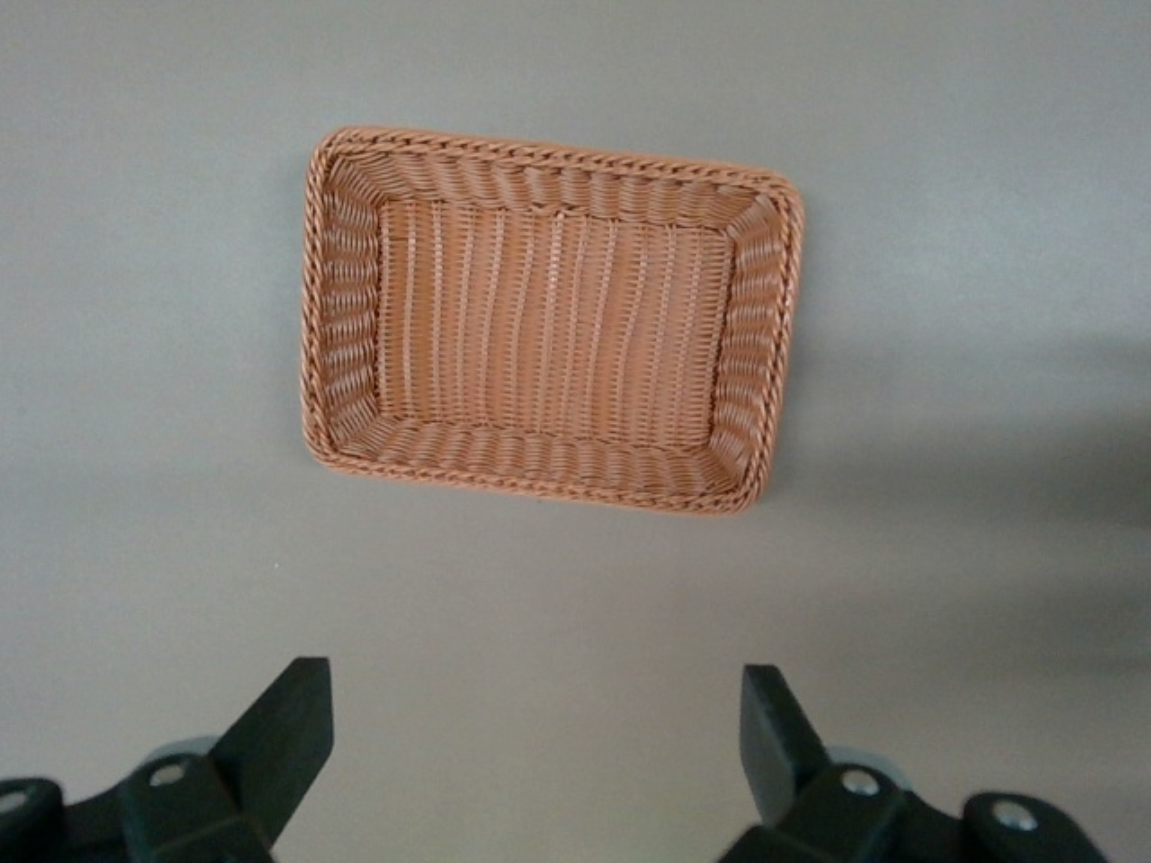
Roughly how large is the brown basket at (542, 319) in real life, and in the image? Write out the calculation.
Actual size ≈ 34.3 cm
Edge pixels: (305, 292), (786, 347)
Size in pixels = √((786 - 305)² + (347 - 292)²) = 484 px
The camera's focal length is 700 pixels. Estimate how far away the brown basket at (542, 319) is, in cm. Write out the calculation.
Depth = focal length × actual size / size in pixels = 700 × 34.3 / 484 = 49.6 cm
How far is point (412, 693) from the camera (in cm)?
61.6
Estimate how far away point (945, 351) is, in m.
0.546
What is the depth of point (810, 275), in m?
0.539
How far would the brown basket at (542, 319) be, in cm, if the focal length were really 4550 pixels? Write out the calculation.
Depth = focal length × actual size / size in pixels = 4550 × 34.3 / 484 = 322.4 cm
